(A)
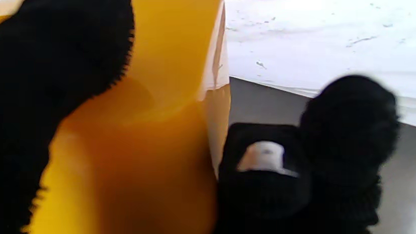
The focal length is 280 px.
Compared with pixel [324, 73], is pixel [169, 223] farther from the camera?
No.
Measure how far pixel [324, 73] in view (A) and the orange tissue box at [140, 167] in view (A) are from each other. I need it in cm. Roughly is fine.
27 cm.
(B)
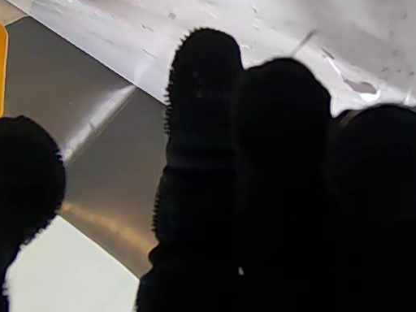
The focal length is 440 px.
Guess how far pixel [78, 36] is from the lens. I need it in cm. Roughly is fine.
54 cm.
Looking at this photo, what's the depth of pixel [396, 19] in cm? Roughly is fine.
11 cm.
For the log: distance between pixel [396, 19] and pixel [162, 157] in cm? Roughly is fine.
46 cm.
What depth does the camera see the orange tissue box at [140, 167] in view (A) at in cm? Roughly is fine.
8 cm.
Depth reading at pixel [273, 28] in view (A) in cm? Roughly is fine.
23 cm.
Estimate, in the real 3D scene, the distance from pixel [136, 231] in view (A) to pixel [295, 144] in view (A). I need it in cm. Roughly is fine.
6 cm.
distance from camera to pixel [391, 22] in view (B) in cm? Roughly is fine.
11 cm.
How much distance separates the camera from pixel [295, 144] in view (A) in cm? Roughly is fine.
8 cm.
